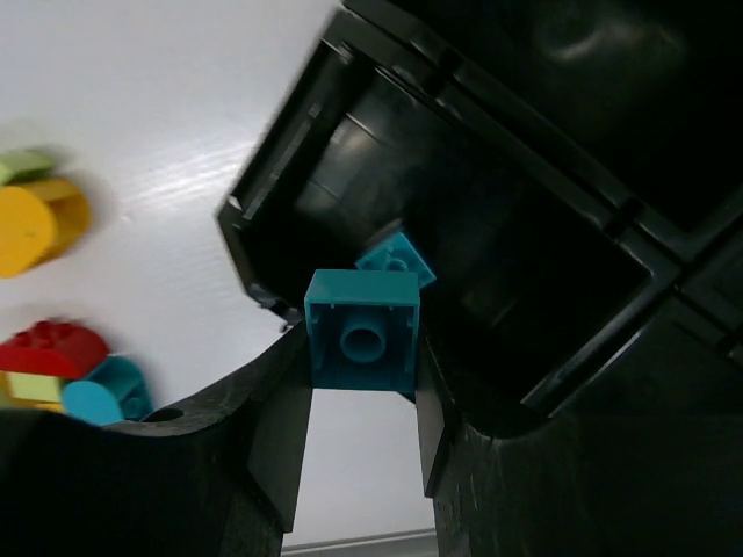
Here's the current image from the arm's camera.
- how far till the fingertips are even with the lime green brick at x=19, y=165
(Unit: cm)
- 12.8 cm.
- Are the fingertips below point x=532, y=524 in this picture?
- No.
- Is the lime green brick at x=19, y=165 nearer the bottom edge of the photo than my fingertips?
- No.
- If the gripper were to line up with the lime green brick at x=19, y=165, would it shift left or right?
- Left.
